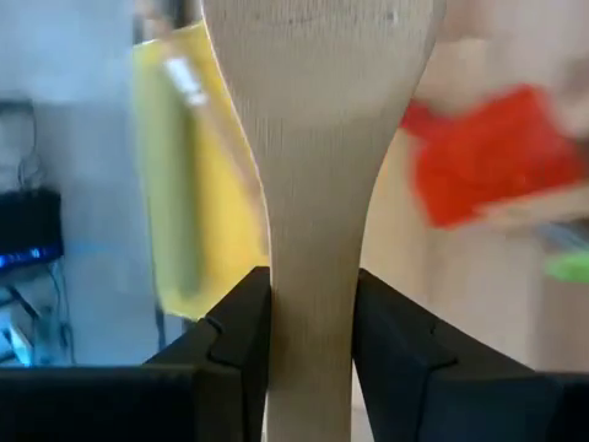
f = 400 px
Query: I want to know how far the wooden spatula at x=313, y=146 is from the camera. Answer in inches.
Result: Its depth is about 3.4in.
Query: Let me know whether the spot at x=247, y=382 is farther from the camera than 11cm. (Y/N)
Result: N
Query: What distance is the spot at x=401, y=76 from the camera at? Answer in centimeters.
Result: 8.6cm or so.
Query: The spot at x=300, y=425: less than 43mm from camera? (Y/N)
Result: N
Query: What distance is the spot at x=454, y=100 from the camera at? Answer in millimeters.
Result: It's roughly 264mm from the lens.
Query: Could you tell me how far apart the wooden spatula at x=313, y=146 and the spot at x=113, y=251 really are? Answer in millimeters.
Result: 2319mm
